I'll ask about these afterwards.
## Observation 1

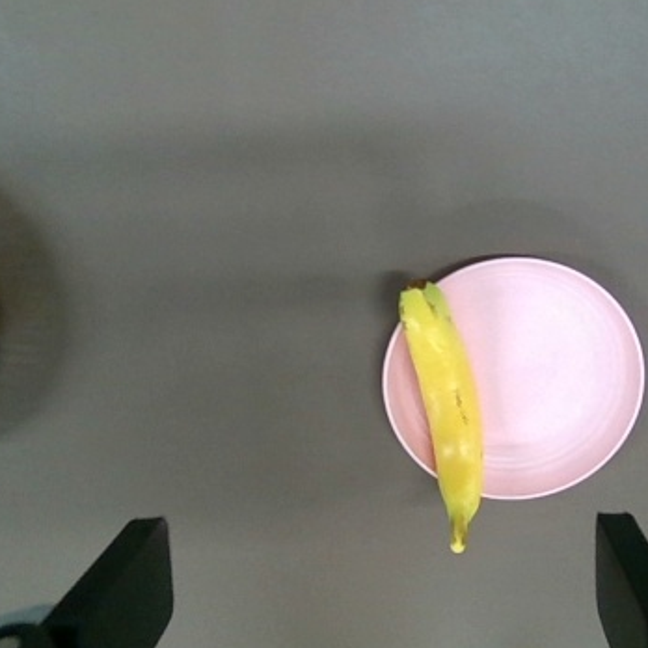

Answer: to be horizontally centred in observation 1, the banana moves left.
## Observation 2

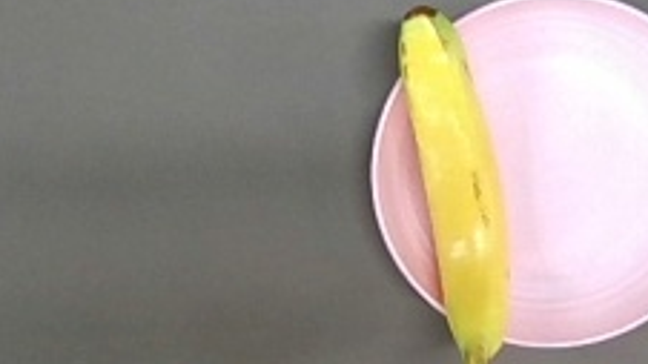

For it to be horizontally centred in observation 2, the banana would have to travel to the left.
